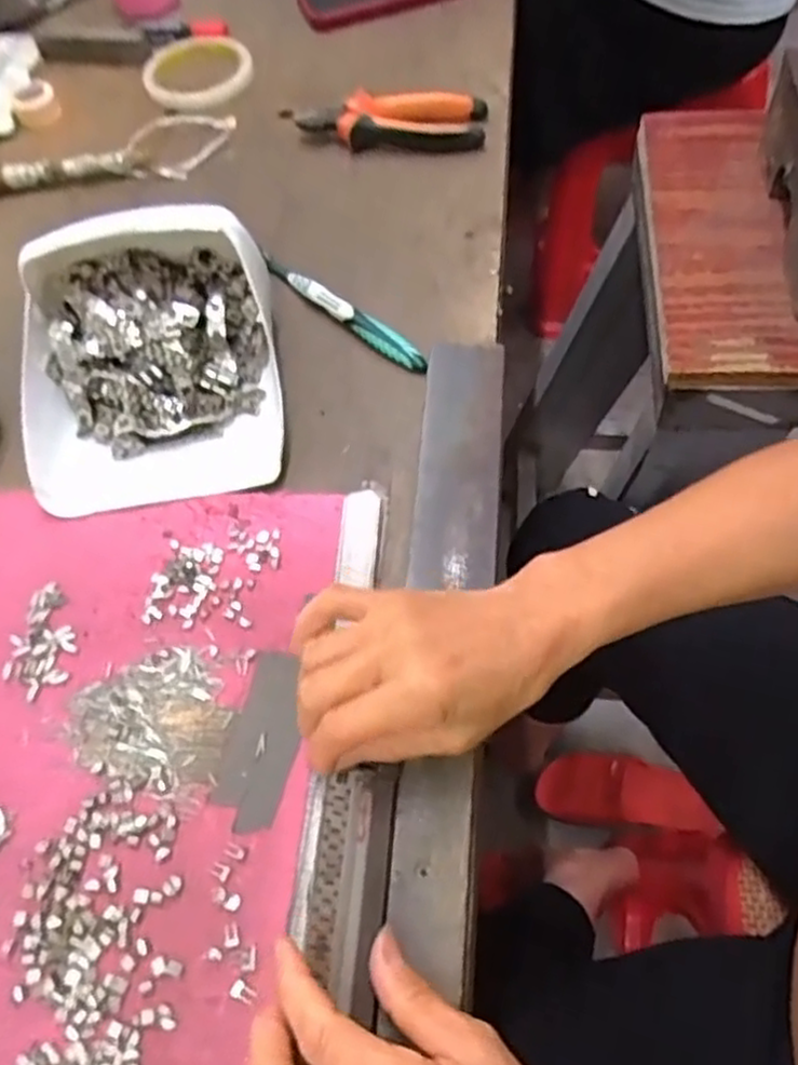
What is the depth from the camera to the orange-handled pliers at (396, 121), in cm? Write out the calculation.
Edges: (279, 115), (487, 118)
Actual size across the view ≈ 16.9 cm
Apparent size = √((487 - 279)² + (118 - 115)²) = 208 px
Focal length ≈ 780 px
Depth = focal length × actual size / apparent size = 780 × 16.9 / 208 = 63.4 cm
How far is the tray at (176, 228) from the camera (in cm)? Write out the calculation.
Edges: (152, 205), (150, 504)
Actual size across the view ≈ 18.4 cm
Apparent size = √((152 - 150)² + (504 - 205)²) = 299 px
Depth = focal length × actual size / apparent size = 780 × 18.4 / 299 = 48.0 cm
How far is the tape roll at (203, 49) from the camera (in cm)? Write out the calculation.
Edges: (142, 74), (253, 74)
Actual size across the view ≈ 10.1 cm
Apparent size = 253 - 142 = 111 px
Depth = focal length × actual size / apparent size = 780 × 10.1 / 111 = 71.0 cm
